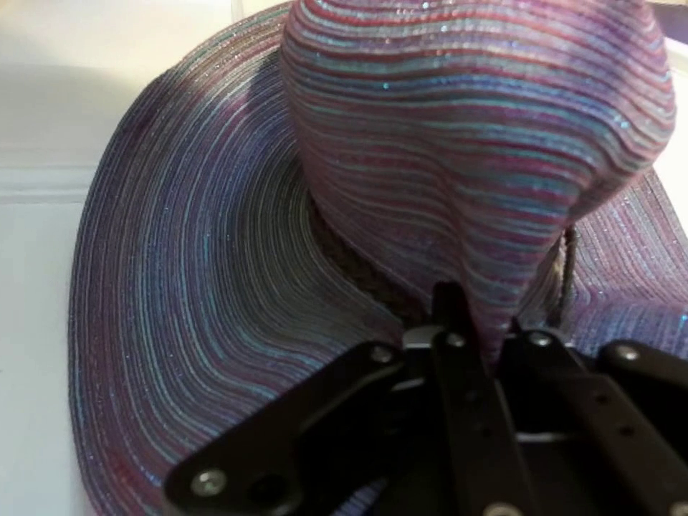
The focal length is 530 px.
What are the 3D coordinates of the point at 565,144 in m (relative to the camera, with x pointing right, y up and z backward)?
(0.055, 0.028, -0.129)

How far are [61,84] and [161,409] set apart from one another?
0.328 meters

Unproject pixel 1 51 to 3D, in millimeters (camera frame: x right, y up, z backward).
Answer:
(-317, 192, -507)

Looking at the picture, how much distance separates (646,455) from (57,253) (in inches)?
10.14

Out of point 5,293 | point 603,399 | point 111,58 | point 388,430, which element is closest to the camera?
point 603,399

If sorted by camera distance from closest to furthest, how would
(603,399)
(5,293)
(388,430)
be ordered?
(603,399), (388,430), (5,293)

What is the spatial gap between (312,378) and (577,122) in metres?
0.090

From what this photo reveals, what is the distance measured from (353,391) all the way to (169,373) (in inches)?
4.25

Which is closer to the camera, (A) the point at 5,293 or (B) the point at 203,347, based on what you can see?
(B) the point at 203,347

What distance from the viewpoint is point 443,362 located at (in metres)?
0.114

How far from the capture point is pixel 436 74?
0.437 feet

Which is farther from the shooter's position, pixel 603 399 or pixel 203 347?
pixel 203 347

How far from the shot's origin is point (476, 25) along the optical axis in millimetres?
131

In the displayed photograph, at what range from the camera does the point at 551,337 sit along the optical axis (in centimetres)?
12.7

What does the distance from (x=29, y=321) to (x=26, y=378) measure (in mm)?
32

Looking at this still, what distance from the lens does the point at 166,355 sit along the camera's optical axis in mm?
197

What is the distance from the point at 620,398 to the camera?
0.309 ft

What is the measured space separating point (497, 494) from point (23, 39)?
2.095 feet

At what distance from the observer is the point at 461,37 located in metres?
0.131

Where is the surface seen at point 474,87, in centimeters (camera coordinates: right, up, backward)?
(3.3, 4.2, -12.9)

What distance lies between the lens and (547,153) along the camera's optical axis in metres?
0.129

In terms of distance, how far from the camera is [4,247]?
0.847 feet
